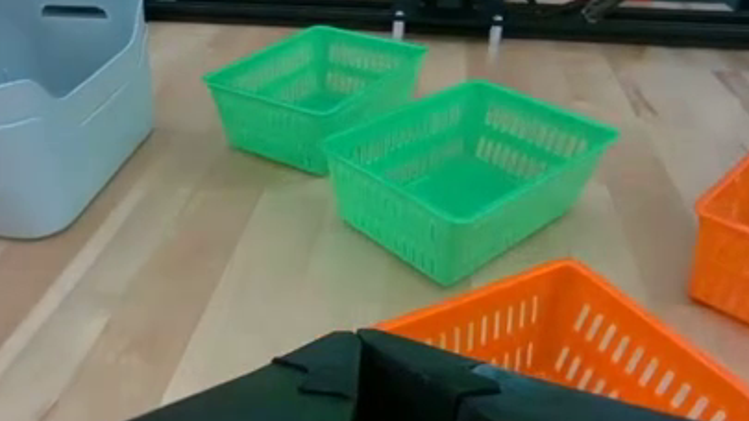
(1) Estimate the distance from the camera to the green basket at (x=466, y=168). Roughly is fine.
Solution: Roughly 46cm.
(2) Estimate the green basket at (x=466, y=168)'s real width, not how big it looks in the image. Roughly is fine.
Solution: Roughly 18cm.
